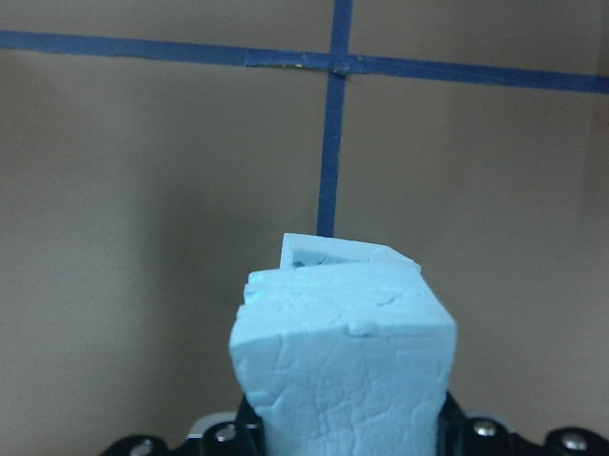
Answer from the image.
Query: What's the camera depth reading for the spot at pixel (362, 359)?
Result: approximately 11.8cm
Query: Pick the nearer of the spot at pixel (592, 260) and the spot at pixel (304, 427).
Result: the spot at pixel (304, 427)
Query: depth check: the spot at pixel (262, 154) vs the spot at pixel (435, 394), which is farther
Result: the spot at pixel (262, 154)
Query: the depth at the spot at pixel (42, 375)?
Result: approximately 25.3cm
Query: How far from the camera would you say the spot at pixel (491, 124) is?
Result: approximately 25.3cm
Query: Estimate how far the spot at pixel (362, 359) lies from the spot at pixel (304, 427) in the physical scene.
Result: approximately 2.4cm
